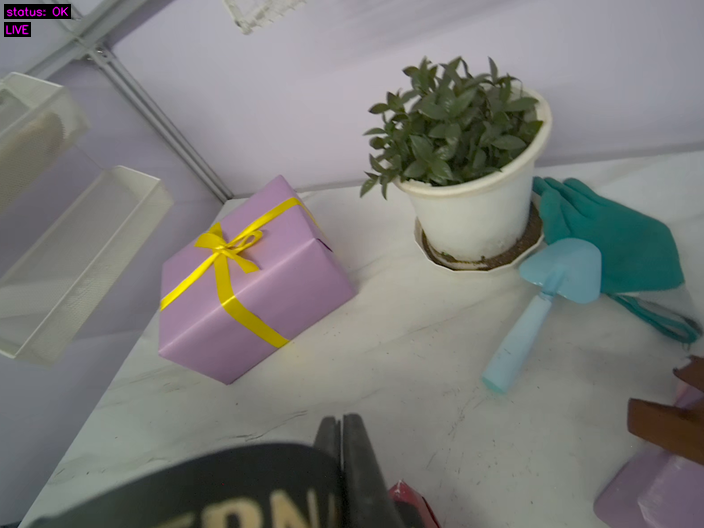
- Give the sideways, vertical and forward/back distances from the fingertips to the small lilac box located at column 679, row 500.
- right: 7.7 inches; down: 4.1 inches; forward: 1.4 inches
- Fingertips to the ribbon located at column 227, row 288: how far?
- around 12.2 inches
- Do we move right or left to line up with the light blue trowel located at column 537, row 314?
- right
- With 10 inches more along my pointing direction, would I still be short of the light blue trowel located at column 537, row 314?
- no
